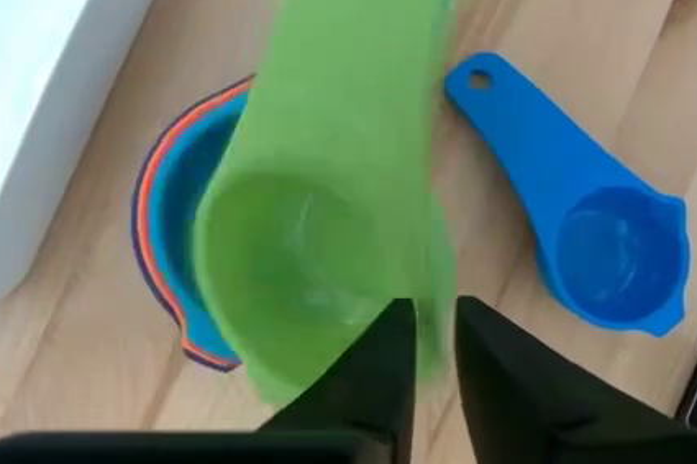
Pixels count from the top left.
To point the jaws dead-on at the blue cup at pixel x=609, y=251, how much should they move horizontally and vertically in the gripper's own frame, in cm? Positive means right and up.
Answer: (9.2, -3.5)
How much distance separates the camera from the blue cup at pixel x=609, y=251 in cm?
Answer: 24.0
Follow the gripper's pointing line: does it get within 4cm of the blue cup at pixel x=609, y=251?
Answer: no
